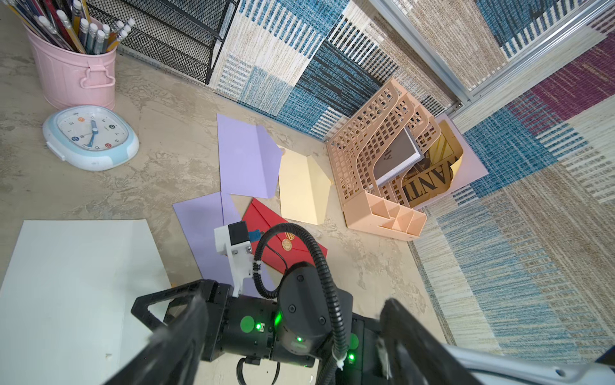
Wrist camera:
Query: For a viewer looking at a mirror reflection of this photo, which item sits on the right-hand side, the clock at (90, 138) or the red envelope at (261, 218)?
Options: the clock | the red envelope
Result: the clock
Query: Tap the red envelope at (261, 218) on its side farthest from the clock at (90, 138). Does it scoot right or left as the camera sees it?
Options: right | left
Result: left
